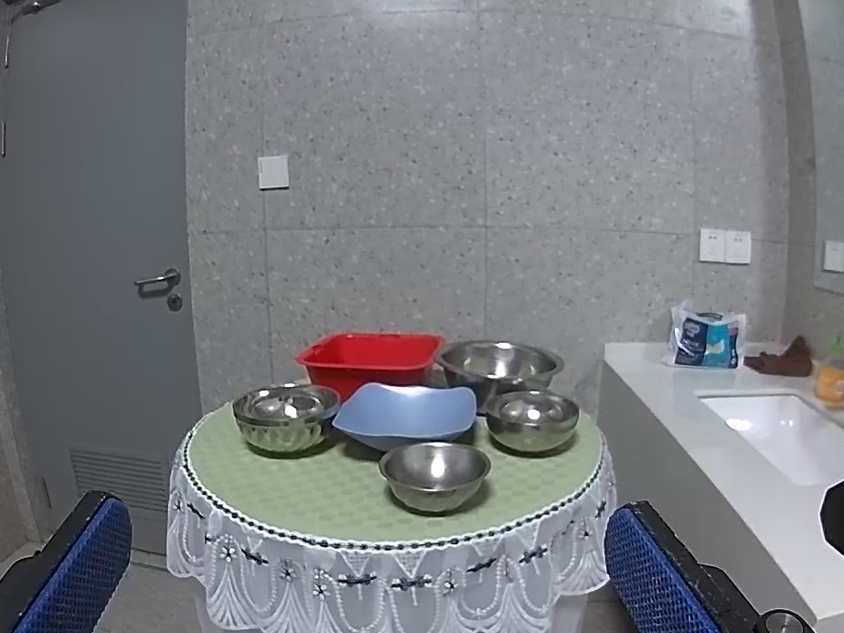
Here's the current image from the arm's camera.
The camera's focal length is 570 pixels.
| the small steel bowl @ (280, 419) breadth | 0.13 m |
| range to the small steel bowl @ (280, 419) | 0.72 m |
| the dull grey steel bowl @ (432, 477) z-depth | 0.63 m |
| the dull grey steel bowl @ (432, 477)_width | 0.11 m |
